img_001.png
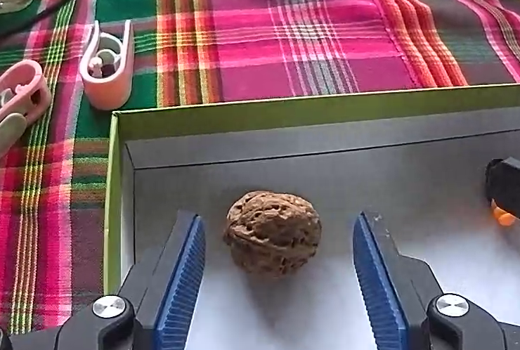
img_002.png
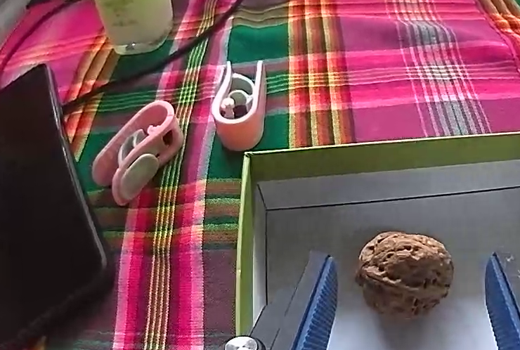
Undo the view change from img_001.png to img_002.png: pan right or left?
right
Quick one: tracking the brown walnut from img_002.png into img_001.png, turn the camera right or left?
left
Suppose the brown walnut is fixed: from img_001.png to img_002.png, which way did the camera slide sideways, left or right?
left
